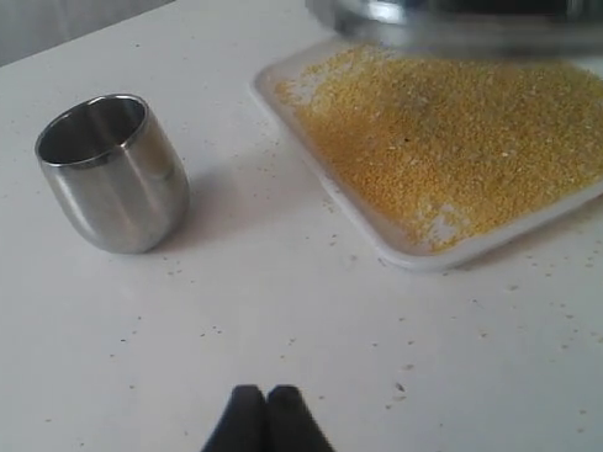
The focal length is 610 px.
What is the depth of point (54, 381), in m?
0.32
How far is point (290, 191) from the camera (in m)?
0.38
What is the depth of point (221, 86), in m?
0.49
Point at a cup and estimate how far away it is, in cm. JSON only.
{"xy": [109, 163], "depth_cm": 31.8}
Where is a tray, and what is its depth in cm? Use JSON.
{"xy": [395, 249], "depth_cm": 31.5}
